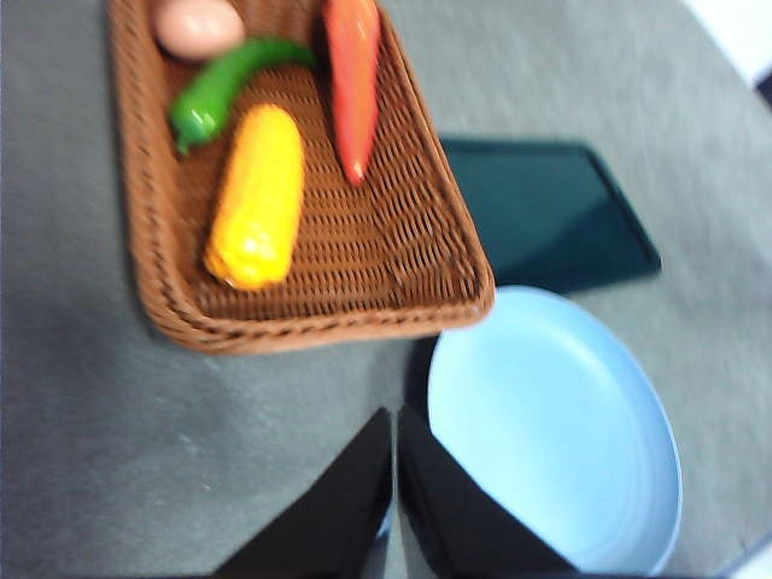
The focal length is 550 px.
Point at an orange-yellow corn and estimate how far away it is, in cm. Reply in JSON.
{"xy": [250, 246], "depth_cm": 28.2}
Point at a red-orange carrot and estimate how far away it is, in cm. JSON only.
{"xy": [352, 21], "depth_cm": 39.4}
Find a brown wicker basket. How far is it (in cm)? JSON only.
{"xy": [390, 262], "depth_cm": 37.5}
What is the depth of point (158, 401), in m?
0.282
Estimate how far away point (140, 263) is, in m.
0.245
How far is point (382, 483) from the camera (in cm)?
9.9
